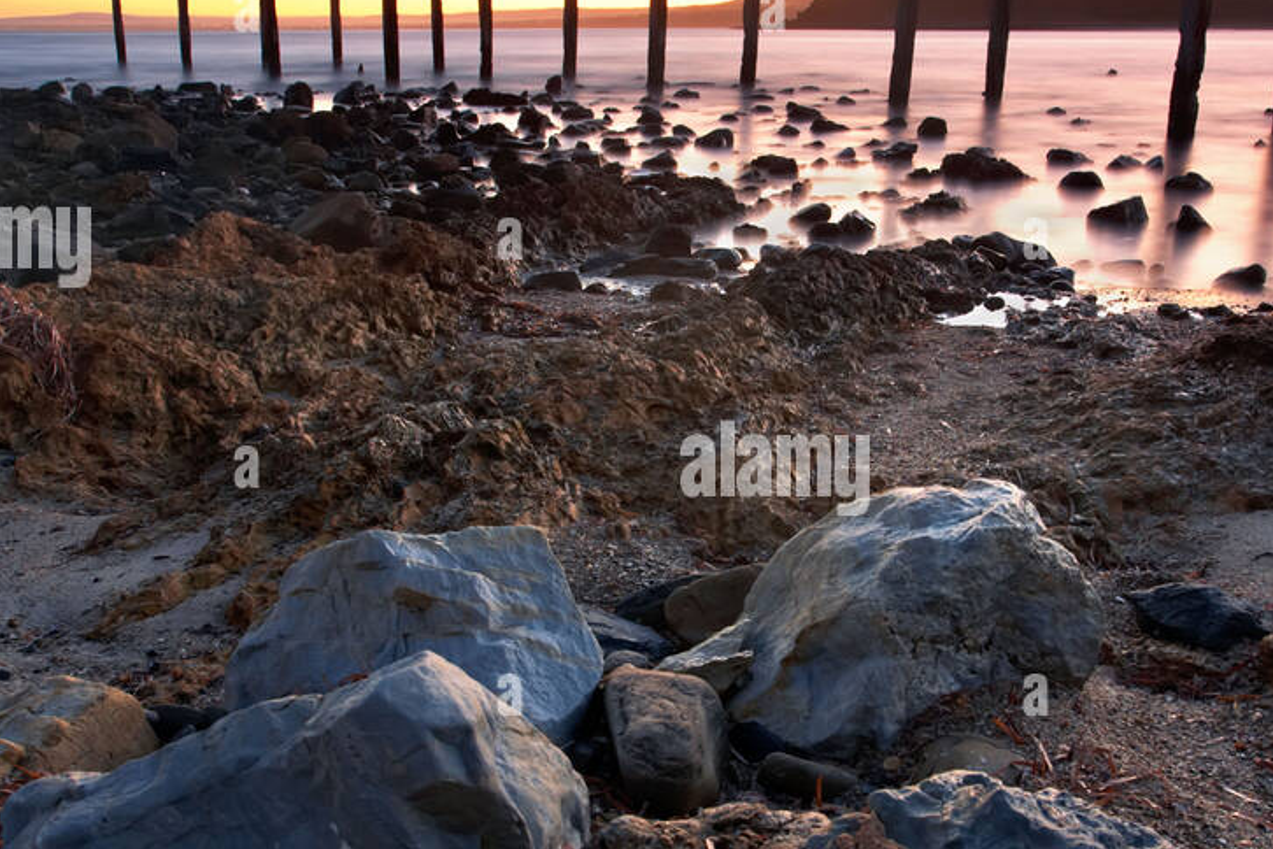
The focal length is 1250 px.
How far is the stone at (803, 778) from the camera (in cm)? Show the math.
Edge pixels: (757, 770), (862, 791)
Actual size ≈ 31.4 cm
Size in pixels = sqrt((862 - 757)^2 + (791 - 770)^2) = 107 px
Distance from the camera = focal length * actual size / size in pixels = 1250 * 31.4 / 107 = 366.8 cm
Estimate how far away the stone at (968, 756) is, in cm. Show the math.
Edge pixels: (921, 755), (1023, 761)
Actual size ≈ 31.1 cm
Size in pixels = sqrt((1023 - 921)^2 + (761 - 755)^2) = 102 px
Distance from the camera = focal length * actual size / size in pixels = 1250 * 31.1 / 102 = 381.1 cm
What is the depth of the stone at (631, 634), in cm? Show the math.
Edge pixels: (582, 614), (670, 649)
Actual size ≈ 36.4 cm
Size in pixels = sqrt((670 - 582)^2 + (649 - 614)^2) = 95 px
Distance from the camera = focal length * actual size / size in pixels = 1250 * 36.4 / 95 = 478.9 cm
